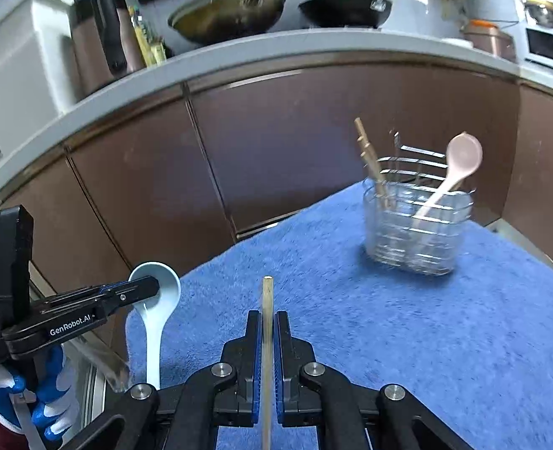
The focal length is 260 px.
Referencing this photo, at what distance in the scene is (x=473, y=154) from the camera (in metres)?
0.23

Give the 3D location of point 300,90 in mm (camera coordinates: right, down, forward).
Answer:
(47, -255, 440)

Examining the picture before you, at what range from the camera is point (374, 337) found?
0.859 feet

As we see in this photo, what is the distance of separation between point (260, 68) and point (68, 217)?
0.48m

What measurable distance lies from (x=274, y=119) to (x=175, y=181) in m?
0.22

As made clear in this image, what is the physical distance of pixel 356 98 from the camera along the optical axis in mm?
474

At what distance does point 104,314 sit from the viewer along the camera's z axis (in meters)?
0.14

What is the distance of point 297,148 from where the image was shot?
0.50 metres

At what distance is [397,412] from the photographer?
2.17 inches

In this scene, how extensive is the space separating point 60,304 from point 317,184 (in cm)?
50.7

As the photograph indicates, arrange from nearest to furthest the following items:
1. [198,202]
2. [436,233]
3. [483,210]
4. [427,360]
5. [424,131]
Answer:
[427,360]
[436,233]
[198,202]
[424,131]
[483,210]

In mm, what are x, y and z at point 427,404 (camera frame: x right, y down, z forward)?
(154, 173, 178)

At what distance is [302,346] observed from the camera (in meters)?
0.10

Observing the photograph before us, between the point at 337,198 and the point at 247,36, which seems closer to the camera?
the point at 337,198

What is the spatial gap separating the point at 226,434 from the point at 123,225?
43.9 centimetres

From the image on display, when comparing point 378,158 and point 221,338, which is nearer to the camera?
point 221,338

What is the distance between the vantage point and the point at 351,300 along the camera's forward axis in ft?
1.03

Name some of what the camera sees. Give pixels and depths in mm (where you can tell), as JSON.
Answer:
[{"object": "wooden chopstick", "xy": [267, 368]}, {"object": "grey counter", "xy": [221, 52], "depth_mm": 362}]
